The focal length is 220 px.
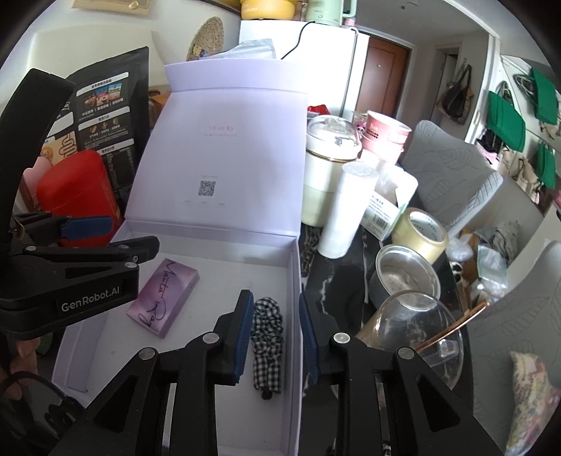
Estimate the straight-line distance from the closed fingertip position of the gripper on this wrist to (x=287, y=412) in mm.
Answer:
110

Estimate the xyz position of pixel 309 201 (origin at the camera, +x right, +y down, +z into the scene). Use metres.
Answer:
(0.047, -0.054, 0.300)

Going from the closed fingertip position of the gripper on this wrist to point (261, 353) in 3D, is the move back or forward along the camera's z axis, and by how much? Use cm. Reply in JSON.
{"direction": "forward", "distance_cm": 4.7}

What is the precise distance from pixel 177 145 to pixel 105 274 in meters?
0.230

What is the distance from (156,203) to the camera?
23.4 cm

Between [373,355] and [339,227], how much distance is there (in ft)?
0.683

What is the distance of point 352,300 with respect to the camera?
0.833ft

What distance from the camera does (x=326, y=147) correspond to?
0.248 meters

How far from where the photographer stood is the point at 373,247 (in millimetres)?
326

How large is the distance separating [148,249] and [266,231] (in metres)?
0.128

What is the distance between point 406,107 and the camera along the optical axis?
235.4 centimetres

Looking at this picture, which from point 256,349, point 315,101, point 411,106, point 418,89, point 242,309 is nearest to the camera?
point 242,309

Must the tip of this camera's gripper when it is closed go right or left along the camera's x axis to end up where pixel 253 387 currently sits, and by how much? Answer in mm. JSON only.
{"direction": "left", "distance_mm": 22}

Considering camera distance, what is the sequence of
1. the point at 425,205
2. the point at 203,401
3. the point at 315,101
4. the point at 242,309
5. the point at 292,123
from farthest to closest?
the point at 315,101 > the point at 425,205 > the point at 292,123 > the point at 242,309 > the point at 203,401

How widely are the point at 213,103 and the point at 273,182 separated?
162 mm

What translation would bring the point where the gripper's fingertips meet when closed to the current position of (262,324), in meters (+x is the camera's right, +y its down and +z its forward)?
(-0.014, 0.044, 0.065)

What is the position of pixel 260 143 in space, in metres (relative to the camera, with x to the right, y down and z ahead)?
(-0.019, -0.120, 0.252)

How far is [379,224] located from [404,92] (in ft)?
11.566

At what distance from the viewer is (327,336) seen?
8.3 centimetres

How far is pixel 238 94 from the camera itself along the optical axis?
267 mm

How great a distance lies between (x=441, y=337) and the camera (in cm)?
12.0

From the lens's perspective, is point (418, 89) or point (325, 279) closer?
point (325, 279)

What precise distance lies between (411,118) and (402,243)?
10.384 ft

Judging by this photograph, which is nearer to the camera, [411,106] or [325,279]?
[325,279]

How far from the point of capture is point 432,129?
508mm

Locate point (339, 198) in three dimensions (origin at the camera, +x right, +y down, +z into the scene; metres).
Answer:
(0.075, -0.047, 0.241)

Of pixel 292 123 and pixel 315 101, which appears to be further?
pixel 315 101
